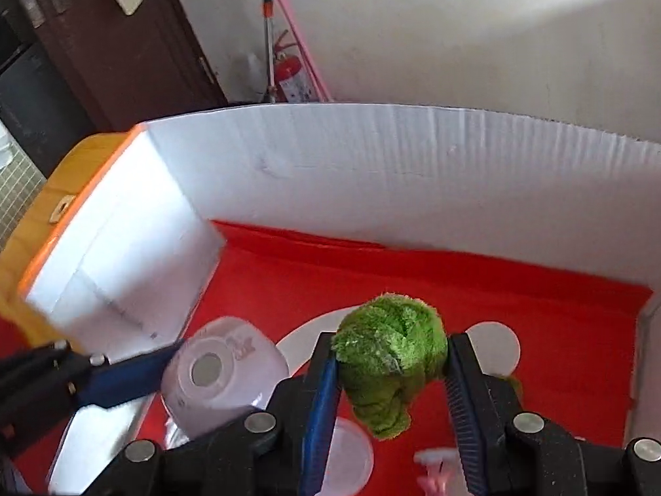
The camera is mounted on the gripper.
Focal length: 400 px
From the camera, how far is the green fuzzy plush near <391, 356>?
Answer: 0.104 metres
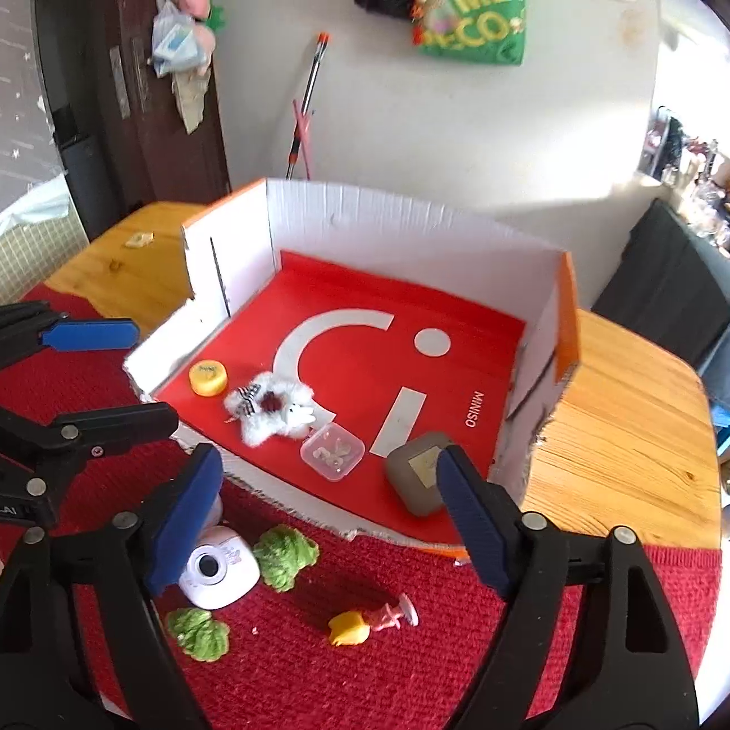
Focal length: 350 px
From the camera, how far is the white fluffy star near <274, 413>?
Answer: 0.236 metres
